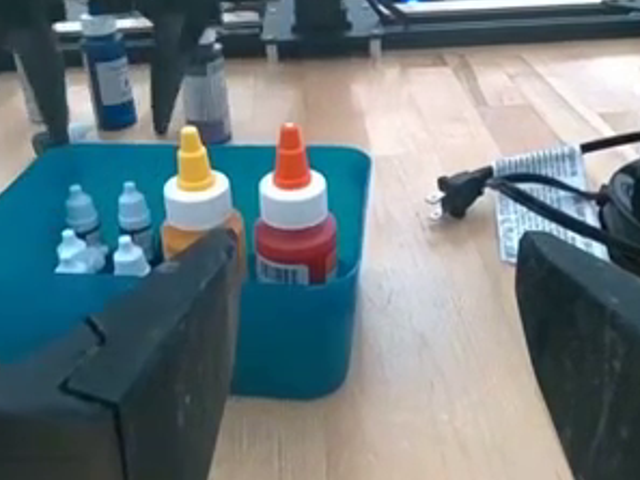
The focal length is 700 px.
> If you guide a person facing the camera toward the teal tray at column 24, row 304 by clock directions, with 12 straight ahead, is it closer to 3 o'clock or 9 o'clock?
3 o'clock
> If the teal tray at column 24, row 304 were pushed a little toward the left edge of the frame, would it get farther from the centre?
Yes
